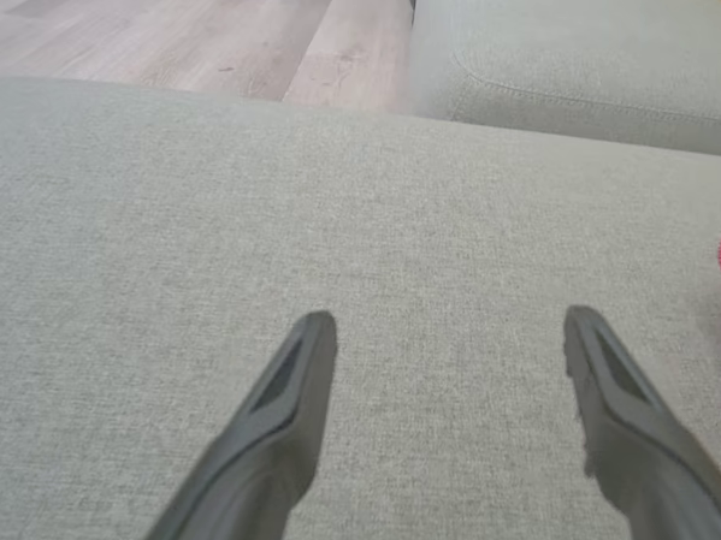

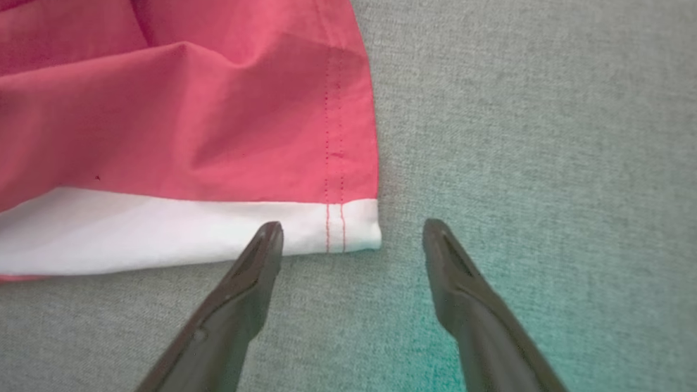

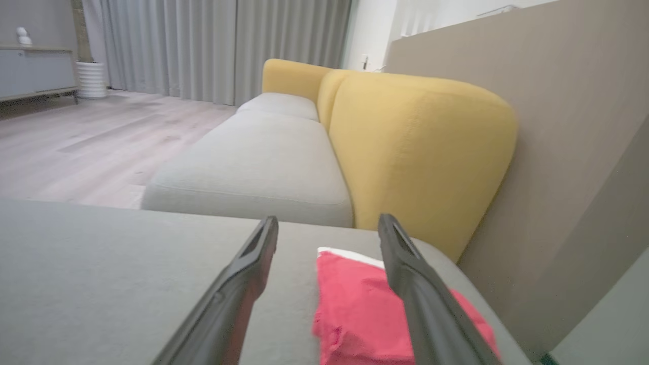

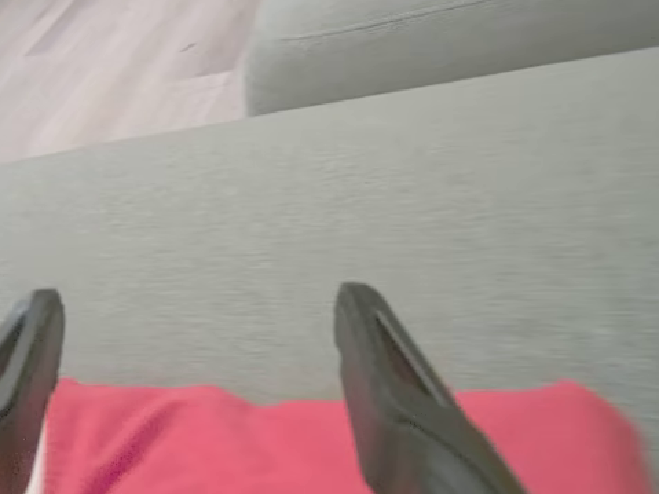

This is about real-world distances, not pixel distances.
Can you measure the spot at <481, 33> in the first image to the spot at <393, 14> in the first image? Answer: Close to 132.1 cm.
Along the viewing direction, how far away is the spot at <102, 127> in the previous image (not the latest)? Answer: Roughly 191.6 cm.
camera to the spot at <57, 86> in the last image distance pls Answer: I'd estimate 156.1 cm.
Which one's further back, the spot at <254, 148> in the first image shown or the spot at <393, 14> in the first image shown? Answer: It would be the spot at <393, 14> in the first image shown.
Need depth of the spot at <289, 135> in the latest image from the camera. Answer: Maybe 39.8 cm.
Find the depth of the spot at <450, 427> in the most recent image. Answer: The depth is 8.3 cm.
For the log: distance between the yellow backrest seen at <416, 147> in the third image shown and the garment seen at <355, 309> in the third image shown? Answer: approx 42.0 cm
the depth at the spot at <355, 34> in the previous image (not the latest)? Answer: Approximately 266.3 cm.
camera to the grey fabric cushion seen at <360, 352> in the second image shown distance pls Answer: Roughly 11.4 cm from the viewpoint.
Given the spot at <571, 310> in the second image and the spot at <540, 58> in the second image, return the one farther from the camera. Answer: Probably the spot at <540, 58> in the second image.
